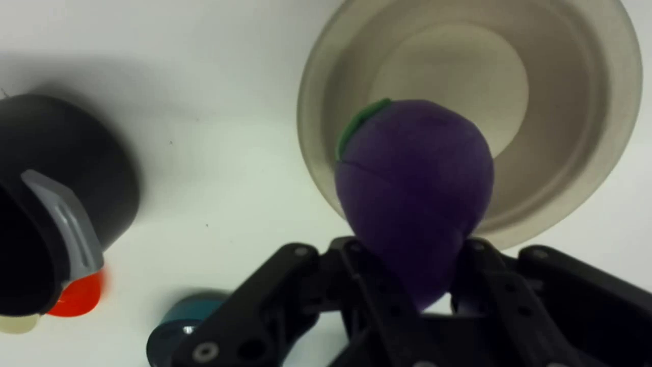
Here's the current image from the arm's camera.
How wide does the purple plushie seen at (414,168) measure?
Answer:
5.9 cm.
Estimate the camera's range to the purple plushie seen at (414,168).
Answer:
12.6 cm.
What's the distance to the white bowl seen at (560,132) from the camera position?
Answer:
18.8 cm.
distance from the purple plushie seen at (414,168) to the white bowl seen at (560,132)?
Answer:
10.9 cm.
